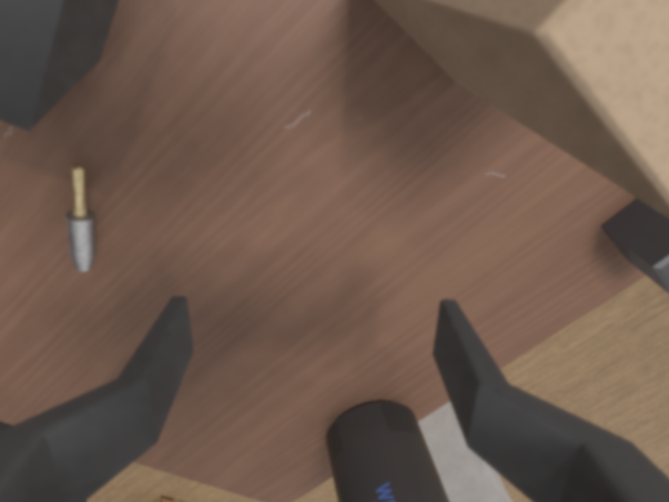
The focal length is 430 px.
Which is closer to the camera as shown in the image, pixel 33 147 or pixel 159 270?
pixel 33 147

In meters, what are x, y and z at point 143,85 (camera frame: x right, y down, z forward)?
(-0.057, -0.049, 0.122)

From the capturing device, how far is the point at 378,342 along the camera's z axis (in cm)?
21.4

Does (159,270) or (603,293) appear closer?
(159,270)

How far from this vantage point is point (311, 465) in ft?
0.89

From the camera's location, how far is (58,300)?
0.16 m

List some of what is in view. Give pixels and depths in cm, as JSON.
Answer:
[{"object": "plug", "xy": [80, 223], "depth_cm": 13.5}, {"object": "box", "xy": [593, 26], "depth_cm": 4.8}]

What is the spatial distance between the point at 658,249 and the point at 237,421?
0.20 m

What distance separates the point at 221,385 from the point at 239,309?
0.05 metres

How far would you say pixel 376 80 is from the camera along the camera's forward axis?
13.7 cm

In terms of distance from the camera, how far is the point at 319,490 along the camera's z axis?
2230 mm

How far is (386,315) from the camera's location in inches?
8.05

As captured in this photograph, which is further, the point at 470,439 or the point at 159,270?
the point at 159,270

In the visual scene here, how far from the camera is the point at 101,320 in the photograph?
0.561ft

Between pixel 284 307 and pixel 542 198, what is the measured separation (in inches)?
4.59

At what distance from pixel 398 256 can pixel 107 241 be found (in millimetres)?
113

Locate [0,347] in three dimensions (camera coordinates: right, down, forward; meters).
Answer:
(-0.134, 0.039, 0.169)

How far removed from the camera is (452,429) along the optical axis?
1.65m
